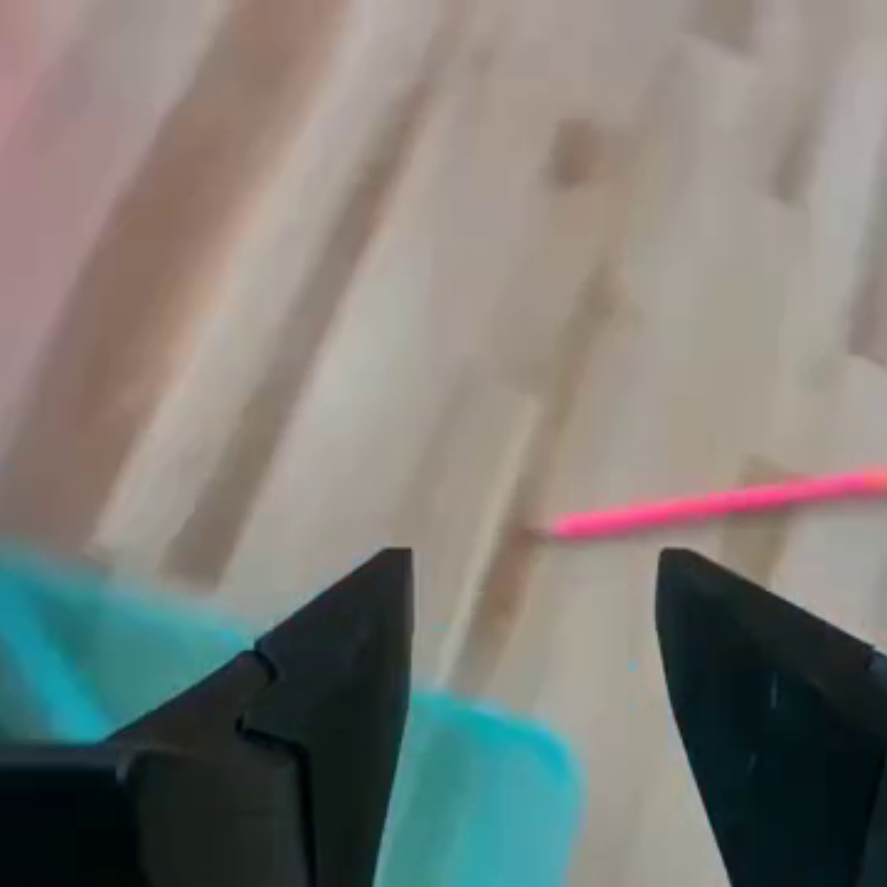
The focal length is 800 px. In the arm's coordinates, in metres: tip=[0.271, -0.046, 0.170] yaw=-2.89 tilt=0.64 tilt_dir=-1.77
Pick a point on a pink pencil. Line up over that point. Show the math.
Pink pencil: pixel (878, 481)
Going straight down, the gripper lands at: (346, 616)
Gap right in the picture: about 0.239 m
Gap up in the picture: about 0.059 m
Picture right, in the arm's axes = (cos(yaw), sin(yaw)) = (cos(-2.89), sin(-2.89)) = (-0.969, -0.249)
Picture up, in the arm's axes = (-sin(yaw), cos(yaw)) = (0.249, -0.969)
Move = gap right * picture right + gap up * picture up = 0.239 * (-0.969, -0.249) + 0.059 * (0.249, -0.969) = (-0.217, -0.117) m
Goal = tip + move = (0.271, -0.046) + (-0.217, -0.117) = (0.054, -0.163) m
Length of the move = sqrt((-0.217)^2 + (-0.117)^2) = 0.247 m
Lined up to begin with (within 0.02 m)? 0.247 >= 0.02, so no
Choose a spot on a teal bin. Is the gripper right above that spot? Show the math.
Teal bin: pixel (67, 651)
Going straight down, the gripper lands at: (346, 616)
Gap right in the picture: about -0.089 m
Gap up in the picture: about -0.011 m
Picture right, in the arm's axes = (cos(yaw), sin(yaw)) = (cos(-2.89), sin(-2.89)) = (-0.969, -0.249)
Picture up, in the arm's axes = (-sin(yaw), cos(yaw)) = (0.249, -0.969)
Move = gap right * picture right + gap up * picture up = -0.089 * (-0.969, -0.249) + (-0.011) * (0.249, -0.969) = (0.084, 0.033) m
Goal = tip + move = (0.271, -0.046) + (0.084, 0.033) = (0.355, -0.013) m
Length of the move = sqrt(0.084^2 + 0.033^2) = 0.090 m
Lined up (within 0.02 m)? 0.090 >= 0.02, so no
